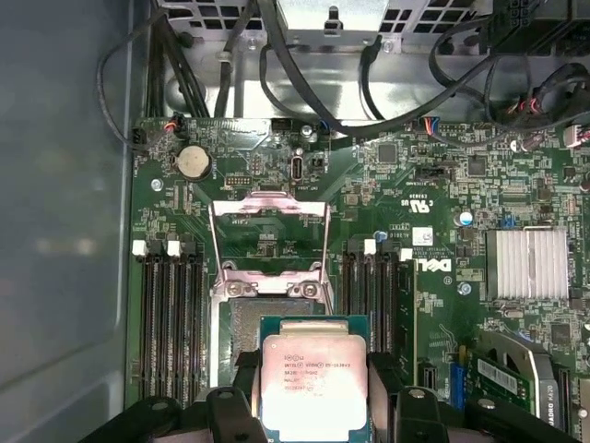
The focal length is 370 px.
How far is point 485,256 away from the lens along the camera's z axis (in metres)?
0.232

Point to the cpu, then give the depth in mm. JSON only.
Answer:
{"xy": [316, 383], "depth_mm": 144}

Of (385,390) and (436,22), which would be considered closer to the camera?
(385,390)

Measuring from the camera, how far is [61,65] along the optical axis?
0.164m

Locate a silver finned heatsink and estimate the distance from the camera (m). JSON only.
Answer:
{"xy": [528, 263], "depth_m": 0.223}

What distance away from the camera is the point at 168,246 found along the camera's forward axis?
227mm

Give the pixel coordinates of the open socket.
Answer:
[252,324]

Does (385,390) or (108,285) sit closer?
(385,390)

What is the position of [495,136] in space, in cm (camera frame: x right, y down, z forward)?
(13.1, -5.9, 23.7)

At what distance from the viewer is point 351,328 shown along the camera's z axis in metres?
0.152

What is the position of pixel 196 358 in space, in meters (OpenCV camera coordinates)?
(-0.061, 0.082, 0.226)

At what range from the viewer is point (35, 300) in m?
0.150

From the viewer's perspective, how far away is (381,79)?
25.2cm

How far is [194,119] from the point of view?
0.774 feet

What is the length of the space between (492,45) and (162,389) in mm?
270

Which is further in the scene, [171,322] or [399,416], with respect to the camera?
[171,322]

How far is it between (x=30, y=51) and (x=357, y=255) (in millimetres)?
183

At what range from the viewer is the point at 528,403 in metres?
0.158

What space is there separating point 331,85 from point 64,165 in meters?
0.171
